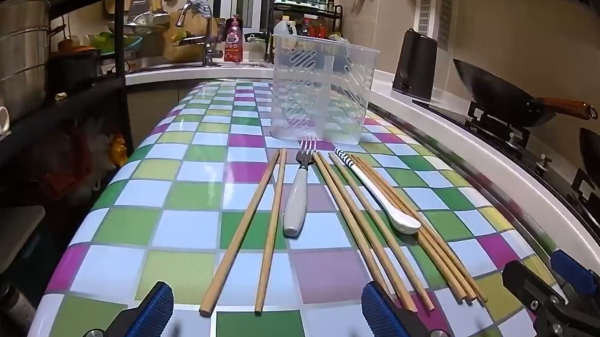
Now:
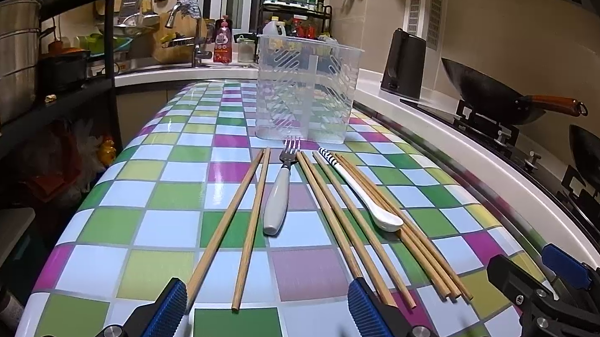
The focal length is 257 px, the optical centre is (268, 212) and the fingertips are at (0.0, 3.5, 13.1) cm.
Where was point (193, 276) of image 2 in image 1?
[214, 278]
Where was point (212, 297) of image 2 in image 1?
[235, 299]
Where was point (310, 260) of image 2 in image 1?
[331, 262]
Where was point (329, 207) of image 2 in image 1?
[347, 209]
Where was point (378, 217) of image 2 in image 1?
[396, 219]
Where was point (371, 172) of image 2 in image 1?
[387, 174]
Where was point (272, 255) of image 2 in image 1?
[293, 257]
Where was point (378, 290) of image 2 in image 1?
[397, 293]
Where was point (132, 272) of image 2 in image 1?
[151, 274]
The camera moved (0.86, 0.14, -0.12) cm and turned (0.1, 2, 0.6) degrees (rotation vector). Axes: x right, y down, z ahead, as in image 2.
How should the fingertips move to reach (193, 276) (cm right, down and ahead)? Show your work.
Same point in image 1: (214, 278)
Lens distortion: too large to triangulate
Estimated depth ≈ 15.3 cm
Right of the camera ≈ -4.7 cm
Down from the camera ≈ 4.0 cm
Offset = (right, down, depth) - fingertips = (-4.7, 4.0, 15.3) - (0.0, 3.5, 13.1) = (-4.7, 0.5, 2.2) cm
If I closed now, would that point be between the fingertips? no
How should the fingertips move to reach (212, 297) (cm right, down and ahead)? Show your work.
Same point in image 1: (235, 299)
Lens distortion: small
With the camera's turn undone = (235, 299) rotated by (-0.1, -2, -0.6) degrees = (227, 300)
Parallax in x = 227 - 212 = 15 px
Pixels from centre = 227 - 268 = -41 px
Depth = (focal length × move right - pixels from centre × move ahead) / parallax = (257 × 0.86 - (-41) × (-0.12)) / 15 = (221.02 - 4.92) / 15 = 216.1 / 15 = 14.4 cm
Right of the camera ≈ -3.3 cm
Down from the camera ≈ 5.0 cm
Offset = (right, down, depth) - fingertips = (-3.3, 5.0, 14.4) - (0.0, 3.5, 13.1) = (-3.3, 1.5, 1.3) cm
If I closed now, would that point be between the fingertips? no
